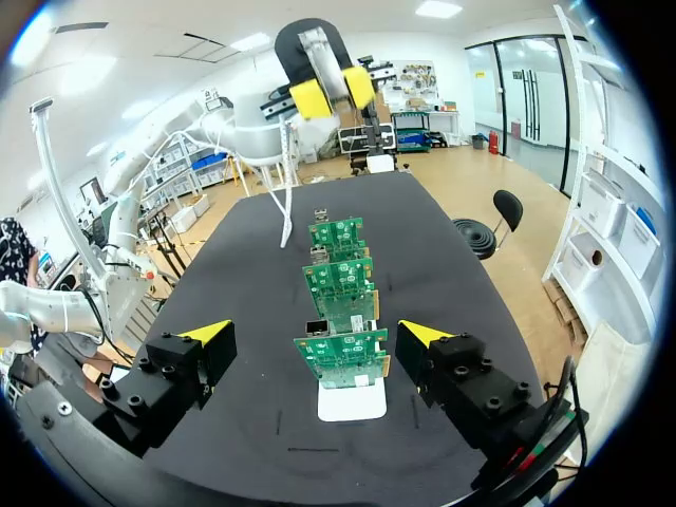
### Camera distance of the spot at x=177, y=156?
roughly 394 centimeters

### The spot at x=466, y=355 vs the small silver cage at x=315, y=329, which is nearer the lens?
the spot at x=466, y=355

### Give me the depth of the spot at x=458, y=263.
roughly 35 centimeters

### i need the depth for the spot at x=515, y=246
roughly 128 centimeters

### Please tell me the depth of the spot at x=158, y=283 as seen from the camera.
roughly 187 centimeters

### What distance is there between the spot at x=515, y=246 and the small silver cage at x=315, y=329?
roughly 189 centimeters

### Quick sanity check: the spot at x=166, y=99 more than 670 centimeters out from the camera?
no

